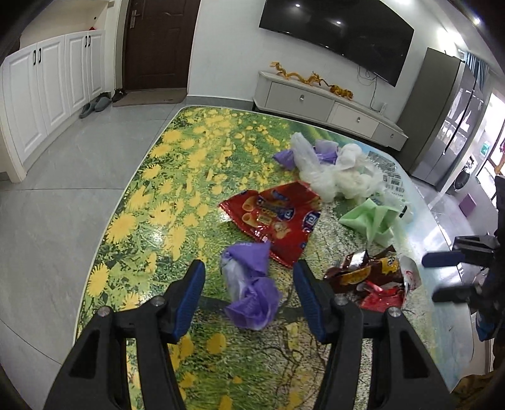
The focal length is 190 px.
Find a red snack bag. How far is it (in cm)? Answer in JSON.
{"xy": [275, 218], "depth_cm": 16.4}
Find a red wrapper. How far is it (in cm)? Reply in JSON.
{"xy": [382, 296], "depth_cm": 13.6}
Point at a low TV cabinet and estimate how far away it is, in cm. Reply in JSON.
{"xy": [331, 107], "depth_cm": 139.6}
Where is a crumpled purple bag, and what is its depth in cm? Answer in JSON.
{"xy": [249, 284], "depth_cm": 11.6}
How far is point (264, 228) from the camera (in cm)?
16.4
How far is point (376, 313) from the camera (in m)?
0.065
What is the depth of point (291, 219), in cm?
16.0
